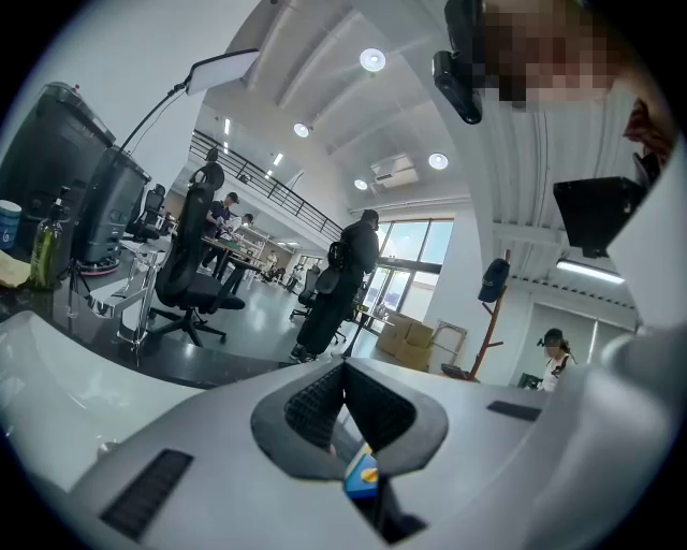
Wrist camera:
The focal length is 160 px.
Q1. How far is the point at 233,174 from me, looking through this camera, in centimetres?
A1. Roughly 426.8 centimetres.

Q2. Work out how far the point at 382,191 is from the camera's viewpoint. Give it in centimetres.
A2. Roughly 598.0 centimetres.

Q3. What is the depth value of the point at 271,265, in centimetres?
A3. Roughly 604.6 centimetres.

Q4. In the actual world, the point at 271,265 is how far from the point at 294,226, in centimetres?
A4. Roughly 181.9 centimetres.

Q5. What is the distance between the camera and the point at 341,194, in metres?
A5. Roughly 6.742 metres.

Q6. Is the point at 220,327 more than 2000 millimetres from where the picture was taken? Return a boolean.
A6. False

